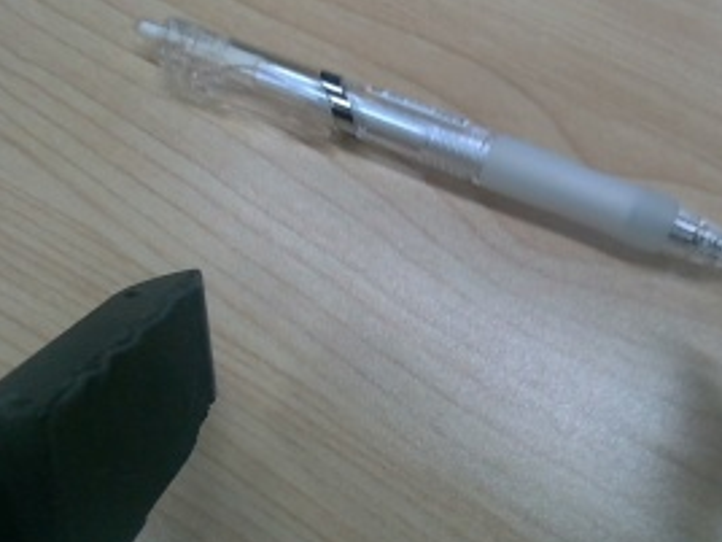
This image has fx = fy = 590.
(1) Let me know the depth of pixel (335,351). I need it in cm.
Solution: 11.6cm
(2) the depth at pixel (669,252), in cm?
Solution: 10.9cm
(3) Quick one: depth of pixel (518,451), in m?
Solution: 0.103m
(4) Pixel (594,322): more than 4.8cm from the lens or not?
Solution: yes
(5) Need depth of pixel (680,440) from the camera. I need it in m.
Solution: 0.099m
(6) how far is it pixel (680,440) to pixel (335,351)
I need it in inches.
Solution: 2.6in
